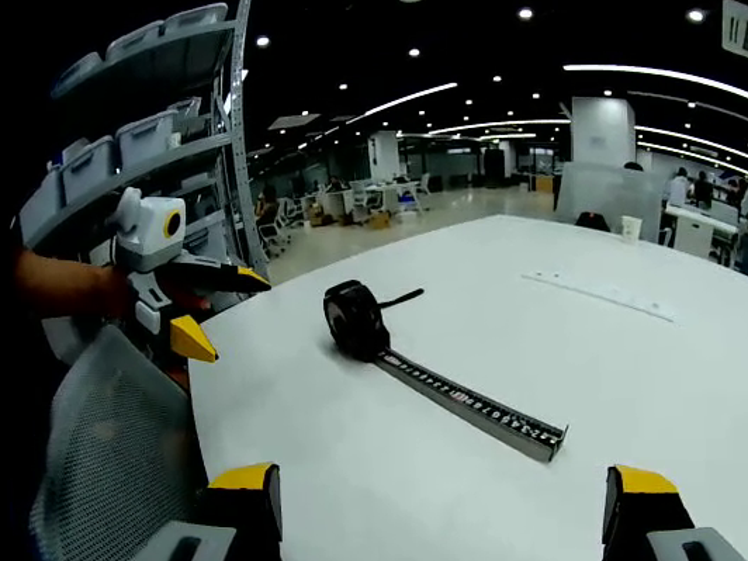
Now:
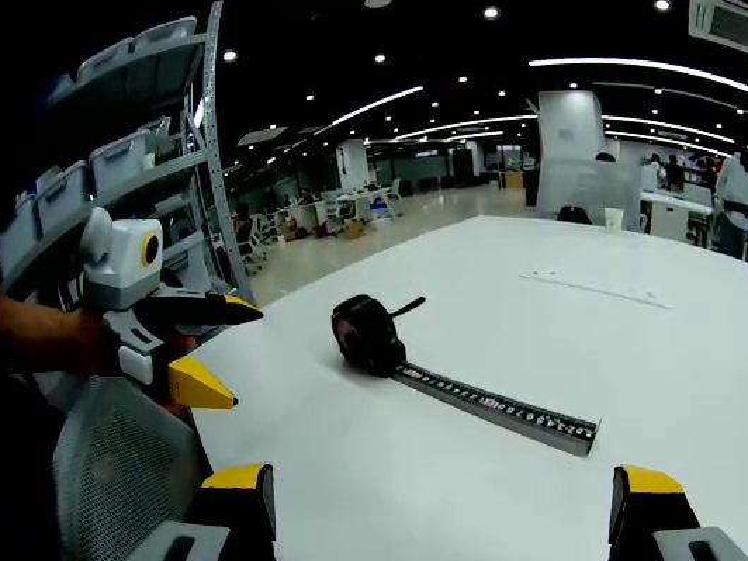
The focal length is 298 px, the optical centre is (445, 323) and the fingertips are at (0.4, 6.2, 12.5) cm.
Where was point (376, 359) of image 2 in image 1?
[357, 342]
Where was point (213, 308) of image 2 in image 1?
[225, 277]
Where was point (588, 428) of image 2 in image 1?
[554, 433]
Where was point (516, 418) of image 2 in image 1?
[482, 414]
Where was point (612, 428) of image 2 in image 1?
[582, 437]
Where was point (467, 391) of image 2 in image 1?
[440, 382]
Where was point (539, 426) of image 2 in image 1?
[503, 426]
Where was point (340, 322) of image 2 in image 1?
[330, 305]
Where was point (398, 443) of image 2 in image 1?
[365, 425]
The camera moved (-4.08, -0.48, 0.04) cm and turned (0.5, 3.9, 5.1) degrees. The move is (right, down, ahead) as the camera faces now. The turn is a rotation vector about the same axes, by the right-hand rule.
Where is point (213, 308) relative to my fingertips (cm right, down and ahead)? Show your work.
Same point in image 1: (225, 277)
Lens distortion: too large to triangulate
Depth by eye ≈ 21.6 cm
Right of the camera ≈ -21.7 cm
Down from the camera ≈ -1.4 cm
Offset = (right, down, depth) - fingertips = (-21.7, -1.4, 21.6) - (0.4, 6.2, 12.5) = (-22.1, -7.6, 9.1) cm
Would the fingertips close on that exact spot? no
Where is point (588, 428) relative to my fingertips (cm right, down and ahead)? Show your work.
Same point in image 1: (554, 433)
Lens distortion: too large to triangulate
Depth by eye ≈ 22.0 cm
Right of the camera ≈ 12.1 cm
Down from the camera ≈ 8.8 cm
Offset = (right, down, depth) - fingertips = (12.1, 8.8, 22.0) - (0.4, 6.2, 12.5) = (11.7, 2.6, 9.5) cm
Would the fingertips close on that exact spot? no
